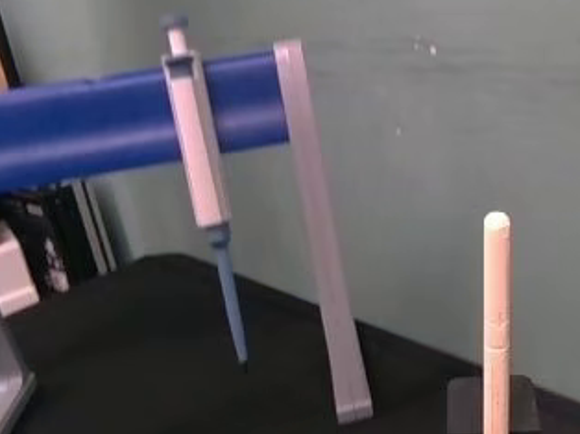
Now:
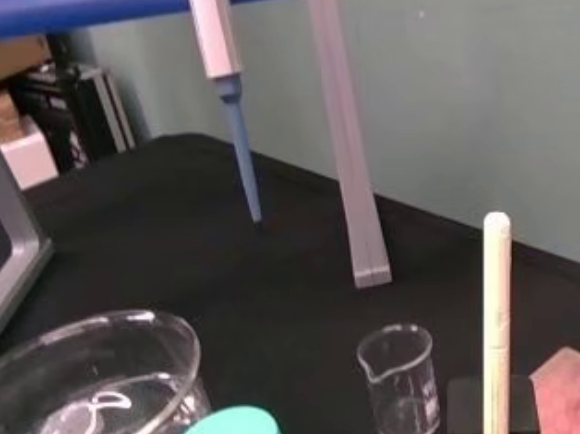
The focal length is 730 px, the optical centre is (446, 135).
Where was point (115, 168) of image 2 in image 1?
[97, 293]
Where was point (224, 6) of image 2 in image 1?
[215, 159]
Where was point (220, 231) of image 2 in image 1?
[204, 362]
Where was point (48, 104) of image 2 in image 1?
[25, 210]
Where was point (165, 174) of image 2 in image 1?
[147, 299]
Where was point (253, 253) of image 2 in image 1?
[237, 386]
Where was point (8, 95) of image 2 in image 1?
out of view
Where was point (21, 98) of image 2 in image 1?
out of view
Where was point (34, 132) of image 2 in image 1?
[8, 238]
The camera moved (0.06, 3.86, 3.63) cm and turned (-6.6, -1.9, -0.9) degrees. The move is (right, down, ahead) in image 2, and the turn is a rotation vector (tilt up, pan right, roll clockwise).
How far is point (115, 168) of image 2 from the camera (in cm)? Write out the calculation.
Match in image 1: (97, 293)
Lens distortion: small
Without the rotation = (97, 293) rotated by (6.6, 1.9, 0.9) degrees = (130, 200)
Parallax in y = 200 - 168 = 32 px
Pixels from centre = 200 - 135 = 65 px
Depth = (focal length * move down - pixels from centre * move ahead) / parallax = (730 * 3.86 - 65 * 3.63) / 32 = (2817.8 - 235.95) / 32 = 2581.85 / 32 = 80.7 cm
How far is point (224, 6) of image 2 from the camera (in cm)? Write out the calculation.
Match in image 1: (215, 159)
Lens distortion: small
Without the rotation = (215, 159) rotated by (6.6, 1.9, 0.9) degrees = (241, 72)
Parallax in y = 72 - 6 = 66 px
Pixels from centre = 72 - 135 = -63 px
Depth = (focal length * move down - pixels from centre * move ahead) / parallax = (730 * 3.86 - (-63) * 3.63) / 66 = (2817.8 - (-228.69)) / 66 = 3046.49 / 66 = 46.2 cm
